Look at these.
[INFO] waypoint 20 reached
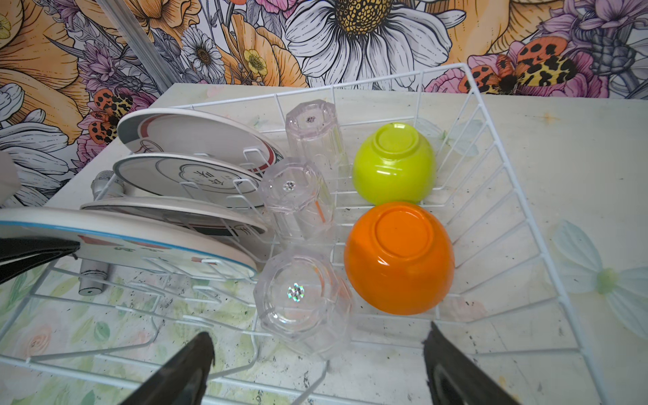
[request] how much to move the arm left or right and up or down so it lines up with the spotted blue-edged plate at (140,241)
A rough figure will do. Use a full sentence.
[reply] To aim the arm at the spotted blue-edged plate at (140,241), jog it 110 mm left and 9 mm up.
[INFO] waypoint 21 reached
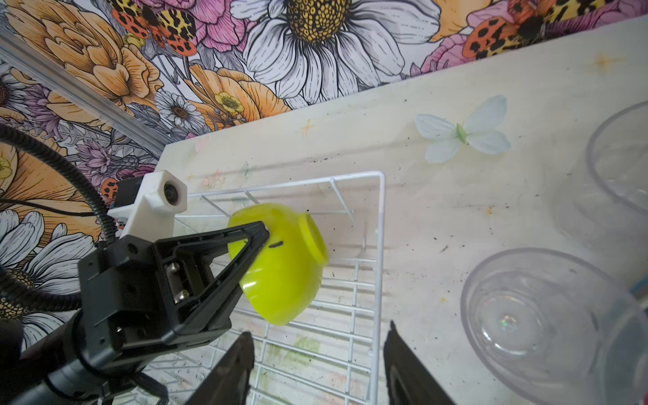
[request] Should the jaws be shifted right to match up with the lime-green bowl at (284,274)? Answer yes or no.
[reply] No
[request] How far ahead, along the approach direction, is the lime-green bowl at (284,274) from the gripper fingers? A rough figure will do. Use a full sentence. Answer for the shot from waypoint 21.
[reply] Measured along the approach axis, the fingertips are short of the lime-green bowl at (284,274) by 73 mm.
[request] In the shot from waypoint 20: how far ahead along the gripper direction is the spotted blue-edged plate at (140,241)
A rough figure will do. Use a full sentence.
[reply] Looking down the gripper's axis, the fingertips are behind the spotted blue-edged plate at (140,241) by 60 mm.
